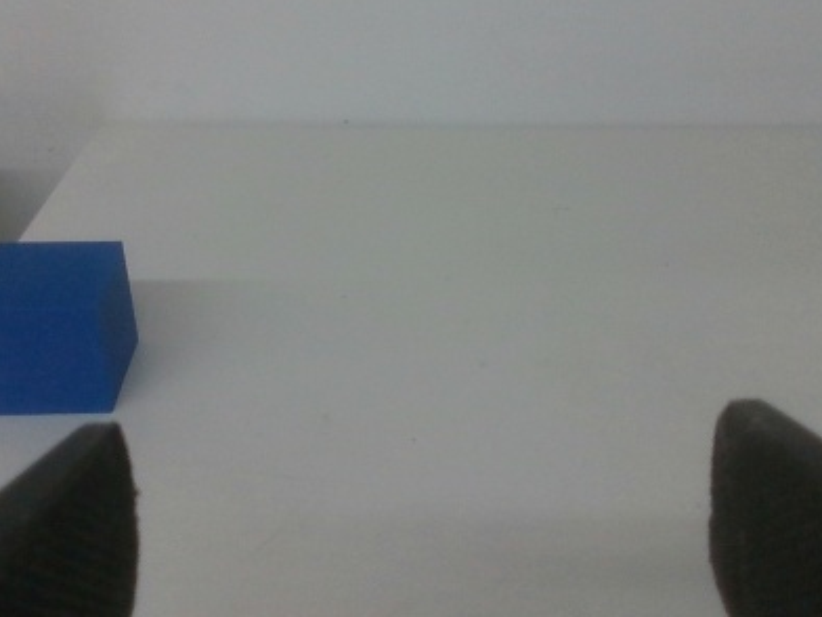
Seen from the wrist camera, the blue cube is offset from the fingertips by 137 millimetres left.
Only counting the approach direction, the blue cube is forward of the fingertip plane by 227 millimetres.
